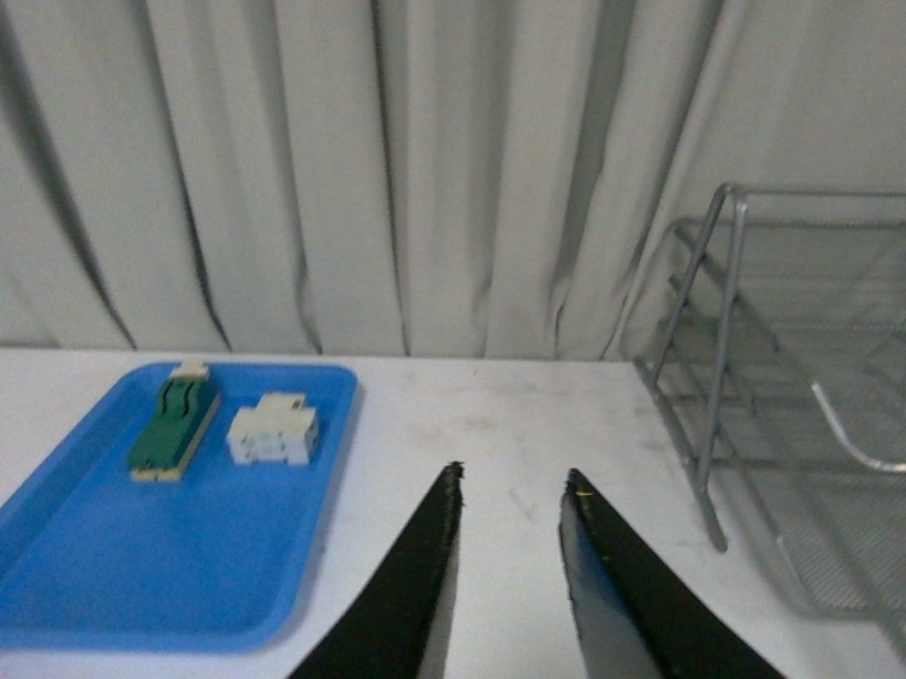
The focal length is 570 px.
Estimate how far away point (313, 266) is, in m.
0.603
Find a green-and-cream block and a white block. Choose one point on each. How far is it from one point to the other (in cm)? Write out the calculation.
Green-and-cream block: pixel (171, 423), depth ≈ 54.5 cm
White block: pixel (275, 429), depth ≈ 52.7 cm
Offset across the image ≈ 10.7 cm
Depth offset = 54.5 - 52.7 = 1.8 cm
Distance = √(offset across the image² + depth offset²) = √(10.7² + 1.8²) = 10.9 cm
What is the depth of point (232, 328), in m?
0.669
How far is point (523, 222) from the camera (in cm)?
56.6
